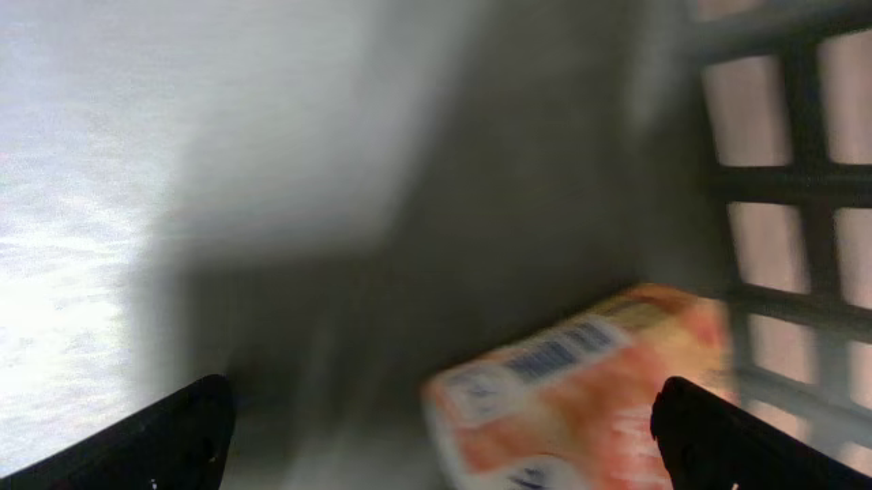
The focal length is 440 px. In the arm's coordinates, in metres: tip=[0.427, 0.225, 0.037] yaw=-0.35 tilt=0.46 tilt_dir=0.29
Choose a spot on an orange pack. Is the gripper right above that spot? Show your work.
Orange pack: at (540, 409)
Spot straight below the gripper: (403, 357)
Error right in the picture ≈ 0.024 m
Error up in the picture ≈ -0.004 m
Picture right, in the arm's axes = (cos(yaw), sin(yaw)) = (cos(-0.35), sin(-0.35)) = (0.939, -0.343)
Picture up, in the arm's axes = (-sin(yaw), cos(yaw)) = (0.343, 0.939)
Move = error right × picture right + error up × picture up = 0.024 × (0.939, -0.343) + (-0.004) × (0.343, 0.939) = (0.021, -0.012) m
Goal = tip + move = (0.427, 0.225) + (0.021, -0.012) = (0.448, 0.213) m
Distance to move = √(0.021² + (-0.012)²) = 0.024 m
Lined up (within 0.02 m)? 0.024 ≥ 0.02, so no
